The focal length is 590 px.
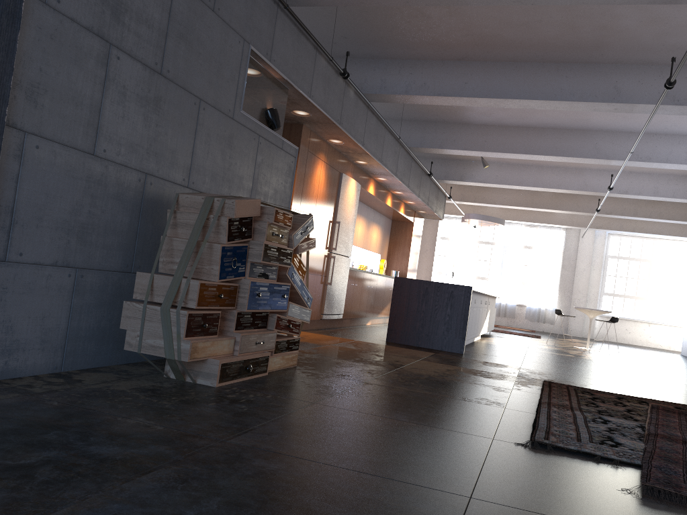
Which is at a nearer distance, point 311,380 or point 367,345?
point 311,380

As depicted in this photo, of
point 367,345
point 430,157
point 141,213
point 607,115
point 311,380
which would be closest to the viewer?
point 141,213

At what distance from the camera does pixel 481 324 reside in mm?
11424

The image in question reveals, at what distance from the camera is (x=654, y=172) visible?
12.3 m

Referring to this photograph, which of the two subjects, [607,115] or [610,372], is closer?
[610,372]

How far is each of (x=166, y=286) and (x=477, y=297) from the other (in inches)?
285

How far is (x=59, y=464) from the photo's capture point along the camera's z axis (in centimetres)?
211

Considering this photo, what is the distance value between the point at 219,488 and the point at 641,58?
7282 millimetres

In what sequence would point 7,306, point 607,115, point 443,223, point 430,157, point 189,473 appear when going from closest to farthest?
point 189,473, point 7,306, point 607,115, point 430,157, point 443,223

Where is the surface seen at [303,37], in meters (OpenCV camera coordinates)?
(-0.42, -2.29, 6.27)

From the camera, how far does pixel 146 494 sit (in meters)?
1.94

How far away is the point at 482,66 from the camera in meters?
7.97

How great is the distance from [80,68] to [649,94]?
6.55 m

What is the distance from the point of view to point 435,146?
11039 mm

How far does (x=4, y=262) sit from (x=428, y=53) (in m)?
6.25

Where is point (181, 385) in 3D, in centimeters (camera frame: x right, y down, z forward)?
(-100, 79, 372)

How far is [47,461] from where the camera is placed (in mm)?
2125

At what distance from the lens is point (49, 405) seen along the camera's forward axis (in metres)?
2.87

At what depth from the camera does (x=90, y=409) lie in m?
2.88

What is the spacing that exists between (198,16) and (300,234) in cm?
181

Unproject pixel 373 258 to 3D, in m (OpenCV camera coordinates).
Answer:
(0.70, 0.03, 13.97)

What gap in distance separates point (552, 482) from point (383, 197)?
9244 millimetres

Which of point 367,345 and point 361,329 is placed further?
point 361,329
